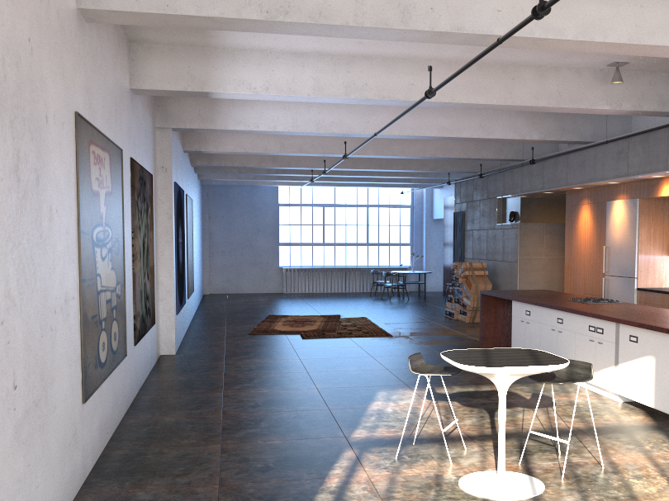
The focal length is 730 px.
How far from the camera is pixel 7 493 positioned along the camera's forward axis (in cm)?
361

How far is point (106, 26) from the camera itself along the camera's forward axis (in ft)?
22.6

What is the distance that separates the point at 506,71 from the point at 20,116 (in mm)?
6490

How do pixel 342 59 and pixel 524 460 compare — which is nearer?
pixel 524 460

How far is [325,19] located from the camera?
19.1 feet

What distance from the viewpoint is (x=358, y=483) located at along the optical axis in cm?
529

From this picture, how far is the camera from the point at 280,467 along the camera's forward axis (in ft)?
18.7

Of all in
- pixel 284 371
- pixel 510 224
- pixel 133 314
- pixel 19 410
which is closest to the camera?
pixel 19 410

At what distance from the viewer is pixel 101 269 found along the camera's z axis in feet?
20.7

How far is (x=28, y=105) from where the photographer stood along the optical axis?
4.18m

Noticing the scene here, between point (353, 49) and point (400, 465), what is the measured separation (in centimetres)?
494

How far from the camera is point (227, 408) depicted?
774 cm

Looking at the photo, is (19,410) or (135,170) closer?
(19,410)

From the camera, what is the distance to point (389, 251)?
83.1 feet

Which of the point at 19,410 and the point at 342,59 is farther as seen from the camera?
the point at 342,59

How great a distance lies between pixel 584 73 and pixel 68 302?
696cm

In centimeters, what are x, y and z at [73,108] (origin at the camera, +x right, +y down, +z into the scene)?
(-184, -100, 539)

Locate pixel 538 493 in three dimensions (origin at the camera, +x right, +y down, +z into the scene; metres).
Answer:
(1.43, 1.71, 4.96)

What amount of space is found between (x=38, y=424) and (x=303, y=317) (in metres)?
12.4

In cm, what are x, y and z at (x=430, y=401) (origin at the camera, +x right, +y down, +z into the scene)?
(106, 167, 796)

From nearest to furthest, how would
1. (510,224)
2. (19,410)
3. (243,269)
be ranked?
(19,410)
(510,224)
(243,269)

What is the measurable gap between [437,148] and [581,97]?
19.0 ft

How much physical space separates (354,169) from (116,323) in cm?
1120
